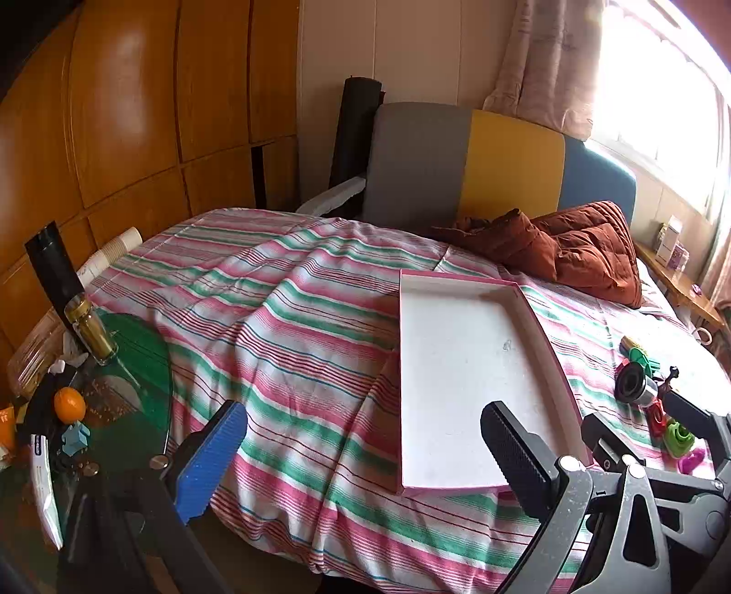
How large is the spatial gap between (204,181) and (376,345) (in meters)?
0.951

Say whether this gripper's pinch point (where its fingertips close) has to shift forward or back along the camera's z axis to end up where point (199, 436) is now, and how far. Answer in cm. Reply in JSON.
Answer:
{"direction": "back", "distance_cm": 5.4}

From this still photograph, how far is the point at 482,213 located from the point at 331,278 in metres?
0.776

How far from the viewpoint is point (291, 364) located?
1.006 ft

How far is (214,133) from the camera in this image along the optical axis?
0.768m

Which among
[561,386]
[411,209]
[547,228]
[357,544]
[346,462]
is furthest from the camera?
[411,209]

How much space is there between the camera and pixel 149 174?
23.43 inches

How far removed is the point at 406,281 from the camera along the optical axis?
0.408m

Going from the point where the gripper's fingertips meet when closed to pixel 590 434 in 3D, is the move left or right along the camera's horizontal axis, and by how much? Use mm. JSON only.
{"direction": "right", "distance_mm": 129}

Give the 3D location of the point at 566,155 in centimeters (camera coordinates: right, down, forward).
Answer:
(76.1, -61.1, 70.5)

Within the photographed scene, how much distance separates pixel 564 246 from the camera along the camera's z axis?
1.711 feet

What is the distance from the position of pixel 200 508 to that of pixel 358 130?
127.9cm

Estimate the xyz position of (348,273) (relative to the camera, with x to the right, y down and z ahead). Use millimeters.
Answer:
(-23, -74, 449)

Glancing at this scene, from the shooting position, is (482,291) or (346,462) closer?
(346,462)

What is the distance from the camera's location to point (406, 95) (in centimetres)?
95.8

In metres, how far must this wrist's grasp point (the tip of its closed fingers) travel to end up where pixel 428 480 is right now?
0.136

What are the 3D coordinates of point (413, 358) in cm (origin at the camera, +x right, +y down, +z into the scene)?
(5.7, 4.4, 31.0)

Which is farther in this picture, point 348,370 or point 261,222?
point 261,222

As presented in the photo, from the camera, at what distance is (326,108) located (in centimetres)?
112.6

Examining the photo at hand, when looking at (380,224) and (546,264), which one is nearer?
(546,264)

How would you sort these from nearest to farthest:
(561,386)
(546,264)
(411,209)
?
(561,386), (546,264), (411,209)

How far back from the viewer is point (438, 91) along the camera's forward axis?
91.1cm

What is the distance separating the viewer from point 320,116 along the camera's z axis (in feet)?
3.804

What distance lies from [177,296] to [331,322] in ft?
0.890

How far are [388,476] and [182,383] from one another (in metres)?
0.240

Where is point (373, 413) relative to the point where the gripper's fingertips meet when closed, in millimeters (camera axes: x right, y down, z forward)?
(10, 54, 122)

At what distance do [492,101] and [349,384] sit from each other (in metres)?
1.259
